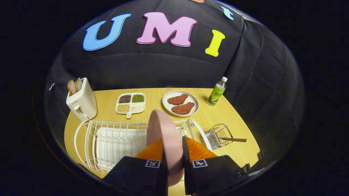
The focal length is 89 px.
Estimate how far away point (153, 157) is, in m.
0.08
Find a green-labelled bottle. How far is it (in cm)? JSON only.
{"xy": [217, 92], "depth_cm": 45.6}
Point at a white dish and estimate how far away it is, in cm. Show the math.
Pixel: (180, 103)
Edges: (162, 103), (199, 103)
Apparent span = 199 - 162 = 37 px
Actual span ~ 20.1 cm
Depth = focal length * actual span / apparent span = 89 * 20.1 / 37 = 48.3 cm
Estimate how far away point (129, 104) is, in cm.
40.4
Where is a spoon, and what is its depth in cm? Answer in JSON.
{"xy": [233, 140], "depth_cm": 23.7}
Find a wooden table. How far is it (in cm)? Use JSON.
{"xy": [231, 119], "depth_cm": 45.9}
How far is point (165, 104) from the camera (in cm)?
46.2
